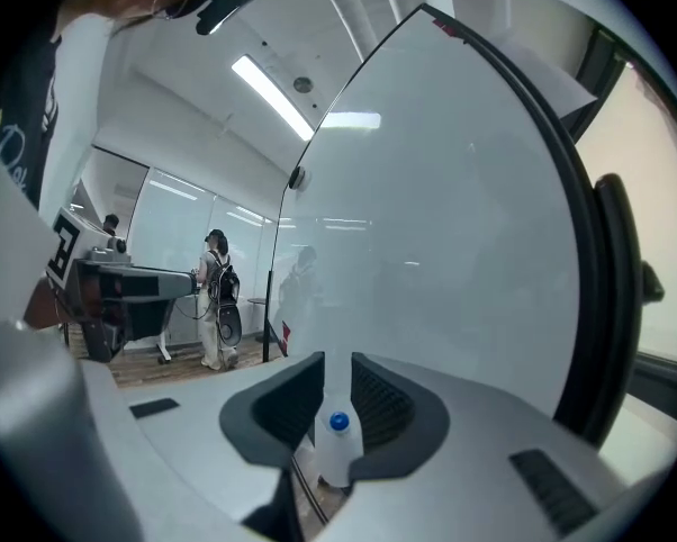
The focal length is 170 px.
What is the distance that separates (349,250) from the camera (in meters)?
0.280

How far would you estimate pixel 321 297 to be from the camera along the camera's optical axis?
35.8 centimetres

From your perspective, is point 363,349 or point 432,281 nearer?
point 432,281

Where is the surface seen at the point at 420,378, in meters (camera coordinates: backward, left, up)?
(-0.070, -0.039, -0.052)

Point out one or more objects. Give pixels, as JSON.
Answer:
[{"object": "marker", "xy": [339, 423]}]

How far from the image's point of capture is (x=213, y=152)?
78.81 inches

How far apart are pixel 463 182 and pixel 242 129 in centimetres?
343.8

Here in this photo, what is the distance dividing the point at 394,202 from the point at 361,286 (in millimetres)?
121

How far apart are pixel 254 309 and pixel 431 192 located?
3.507 meters

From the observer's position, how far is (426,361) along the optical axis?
0.135 metres

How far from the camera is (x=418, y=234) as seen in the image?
162 mm

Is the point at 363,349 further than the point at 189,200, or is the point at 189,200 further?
the point at 189,200

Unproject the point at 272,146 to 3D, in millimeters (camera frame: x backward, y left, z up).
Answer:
(-2544, 1187, 2252)

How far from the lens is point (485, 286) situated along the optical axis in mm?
102

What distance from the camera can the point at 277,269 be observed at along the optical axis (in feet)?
2.939

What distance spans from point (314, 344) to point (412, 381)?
33.2 centimetres

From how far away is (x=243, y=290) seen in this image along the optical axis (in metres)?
2.883

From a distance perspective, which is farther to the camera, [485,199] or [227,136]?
[227,136]
